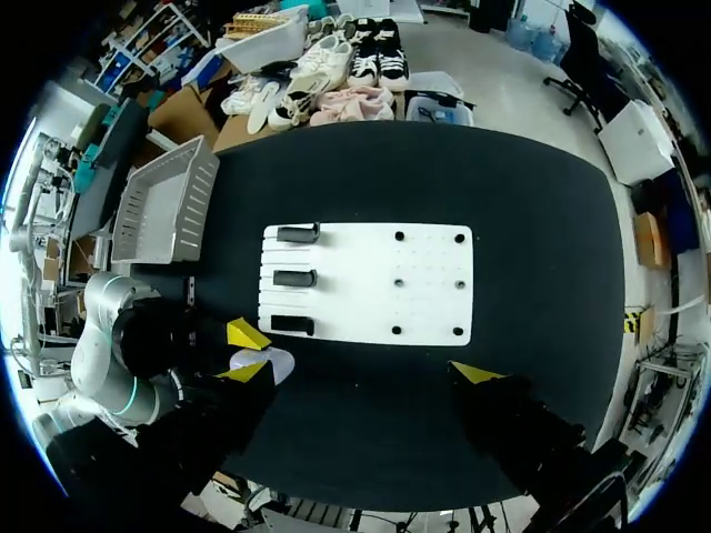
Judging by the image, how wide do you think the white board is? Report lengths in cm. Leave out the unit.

15.8

